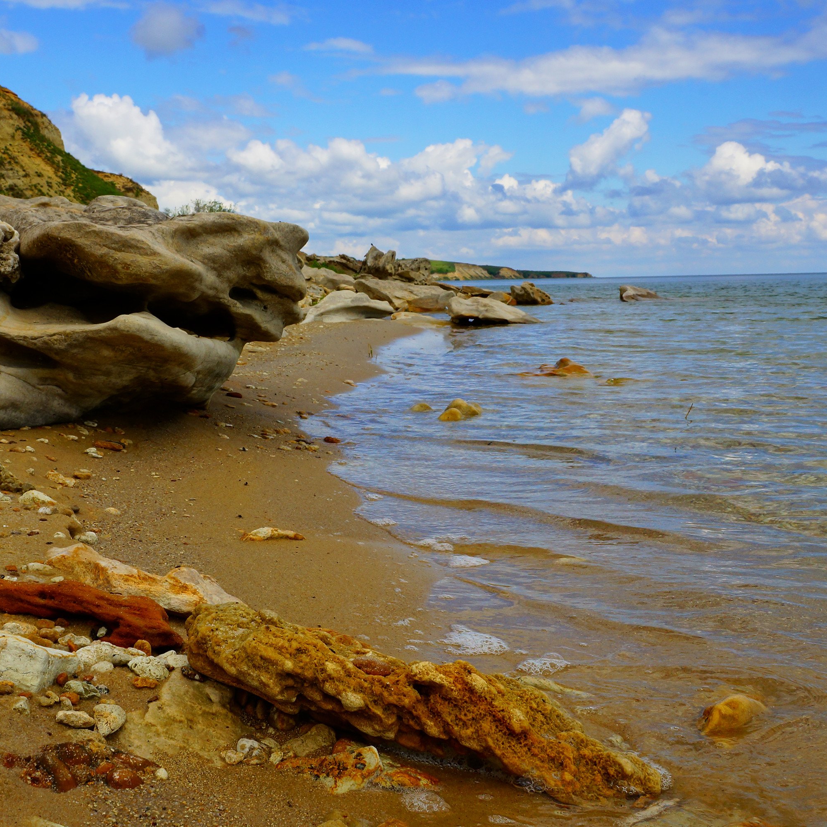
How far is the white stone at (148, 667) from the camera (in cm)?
296.3
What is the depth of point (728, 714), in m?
3.273
